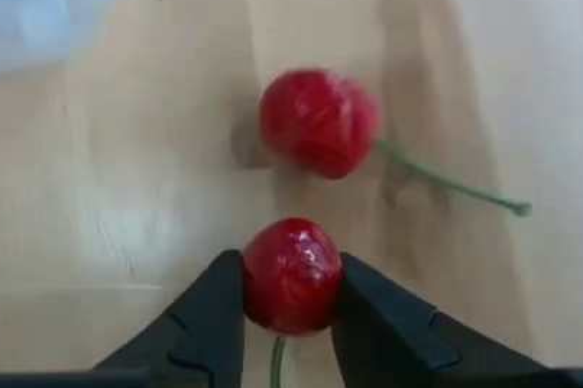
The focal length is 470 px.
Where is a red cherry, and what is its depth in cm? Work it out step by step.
Pixel: (291, 272)
Edges: (290, 217), (296, 334)
Size in the image = √((296 − 290)² + (334 − 217)²) = 117 px
Physical size ≈ 2.4 cm
Distance from the camera = focal length × physical size / size in the image = 470 × 2.4 / 117 = 9.6 cm
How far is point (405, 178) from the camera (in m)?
0.123
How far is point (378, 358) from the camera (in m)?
0.074
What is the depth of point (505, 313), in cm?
12.1
